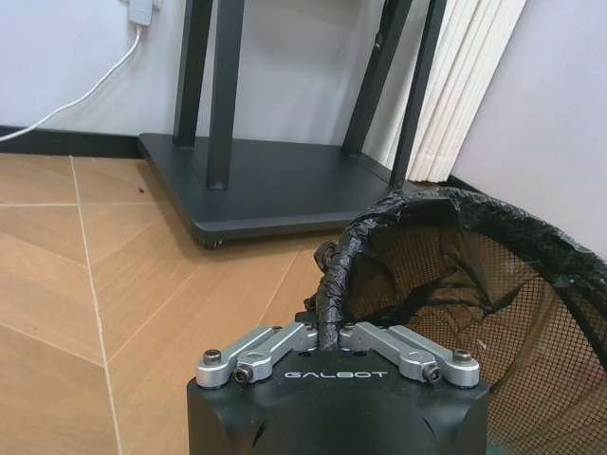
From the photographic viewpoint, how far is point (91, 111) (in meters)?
0.844

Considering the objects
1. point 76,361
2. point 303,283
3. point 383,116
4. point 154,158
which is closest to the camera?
point 76,361

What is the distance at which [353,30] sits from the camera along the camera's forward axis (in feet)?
3.474

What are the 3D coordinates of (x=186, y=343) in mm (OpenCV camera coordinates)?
(-161, 149, 506)

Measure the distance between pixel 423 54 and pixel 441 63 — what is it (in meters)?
0.234

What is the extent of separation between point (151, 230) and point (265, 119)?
522 mm

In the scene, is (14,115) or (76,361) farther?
(14,115)

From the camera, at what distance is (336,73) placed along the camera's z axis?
1106 millimetres

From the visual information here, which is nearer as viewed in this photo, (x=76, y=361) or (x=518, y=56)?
(x=76, y=361)

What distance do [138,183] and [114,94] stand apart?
0.214m

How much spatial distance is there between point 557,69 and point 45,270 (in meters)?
1.378

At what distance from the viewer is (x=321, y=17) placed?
0.990 m

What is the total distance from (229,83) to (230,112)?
0.161ft

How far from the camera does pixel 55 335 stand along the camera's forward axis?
1.521 feet

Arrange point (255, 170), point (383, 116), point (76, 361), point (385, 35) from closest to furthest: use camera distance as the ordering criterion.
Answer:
point (76, 361) → point (255, 170) → point (385, 35) → point (383, 116)

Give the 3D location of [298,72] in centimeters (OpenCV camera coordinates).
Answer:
(-1.9, -45.2, 104.5)

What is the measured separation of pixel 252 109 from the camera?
1039 millimetres

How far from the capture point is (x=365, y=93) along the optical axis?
42.19 inches

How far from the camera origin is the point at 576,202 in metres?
1.093

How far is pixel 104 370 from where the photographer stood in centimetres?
44.1

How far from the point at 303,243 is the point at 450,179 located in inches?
34.13

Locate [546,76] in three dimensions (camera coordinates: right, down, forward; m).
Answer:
(0.737, -0.480, 1.130)
